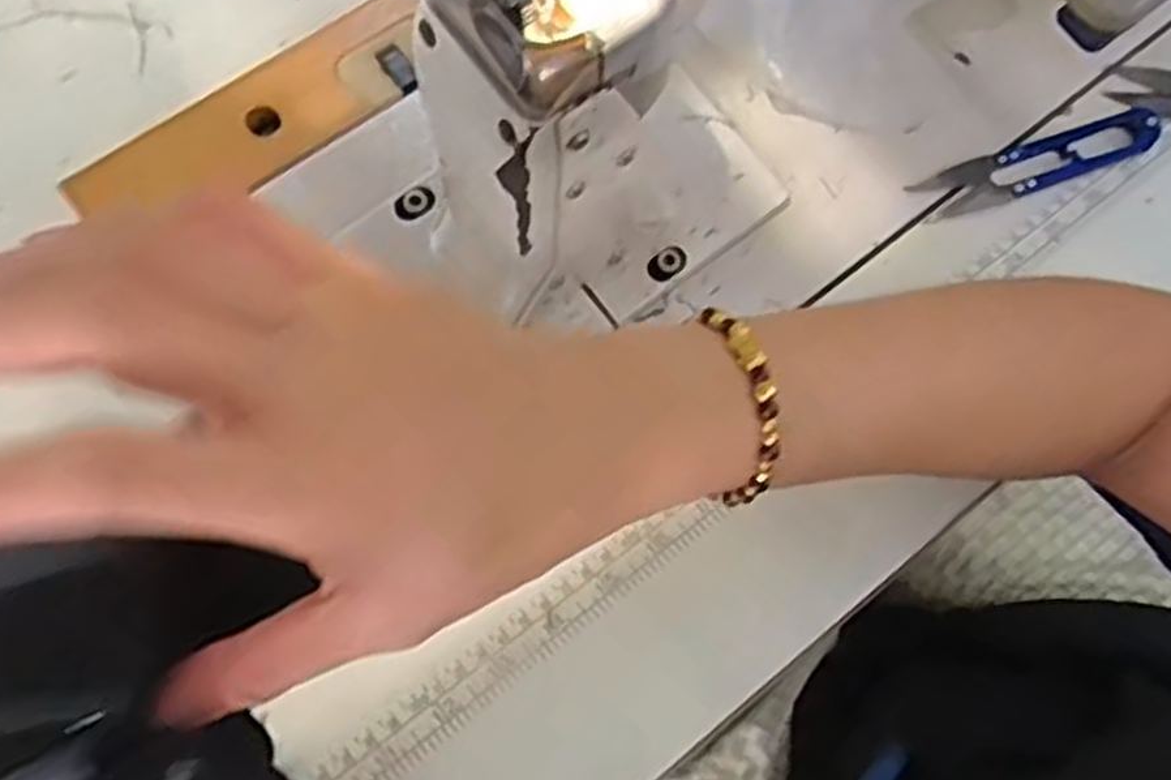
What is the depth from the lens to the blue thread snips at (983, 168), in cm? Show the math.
Opposite edges: (907, 191), (1153, 112)
Actual span parallel to the image plane ≈ 11.9 cm
Span in the image = sqrt((1153 - 907)^2 + (191 - 112)^2) = 258 px
Focal length ≈ 1030 px
Distance from the camera = focal length * actual span / span in the image = 1030 * 11.9 / 258 = 47.5 cm
